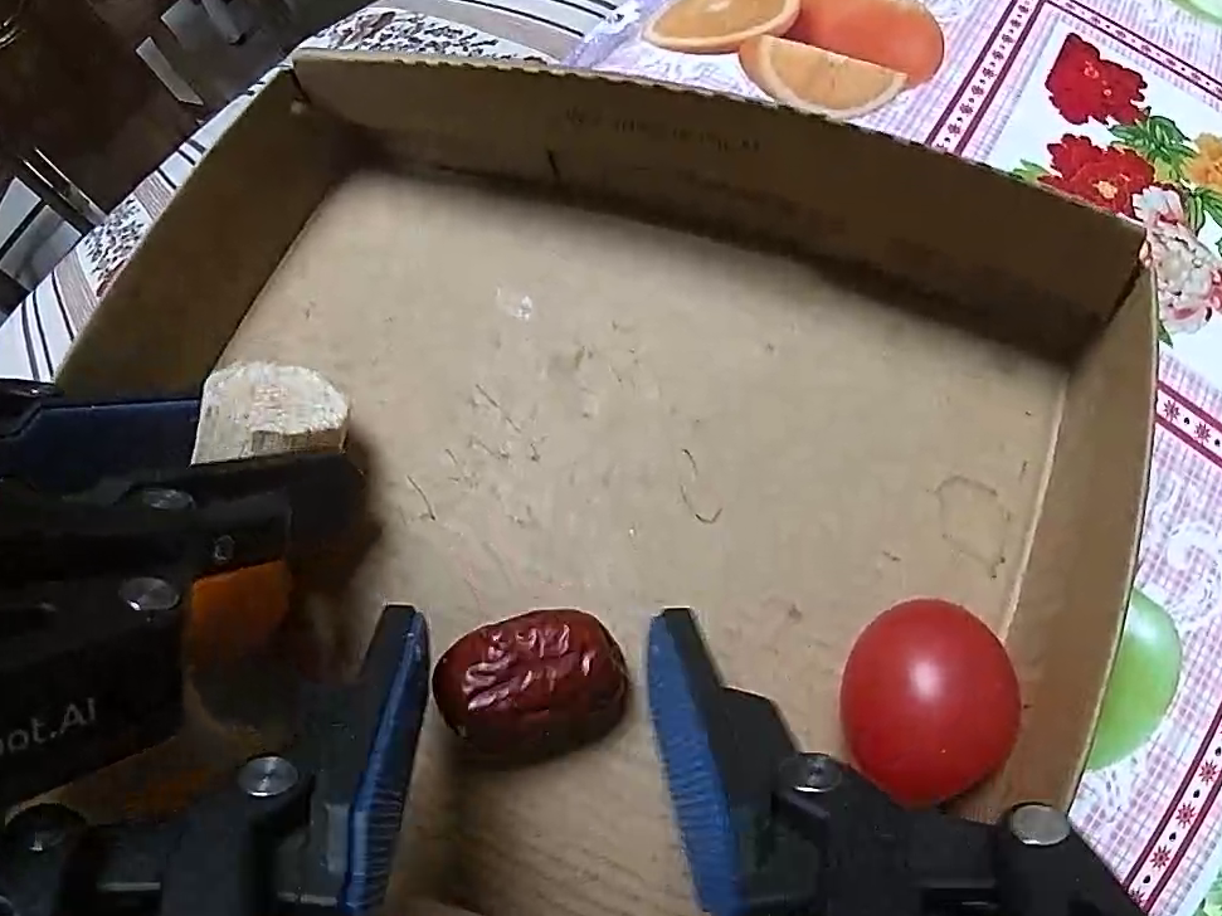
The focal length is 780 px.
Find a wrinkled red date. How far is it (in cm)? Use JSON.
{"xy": [532, 685], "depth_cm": 12.0}
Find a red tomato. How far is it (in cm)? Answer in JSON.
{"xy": [931, 691], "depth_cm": 9.9}
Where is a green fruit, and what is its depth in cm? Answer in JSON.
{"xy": [1140, 691], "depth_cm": 10.7}
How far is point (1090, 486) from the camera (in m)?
0.109
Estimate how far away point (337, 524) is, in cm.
14.6
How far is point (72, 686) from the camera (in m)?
0.065
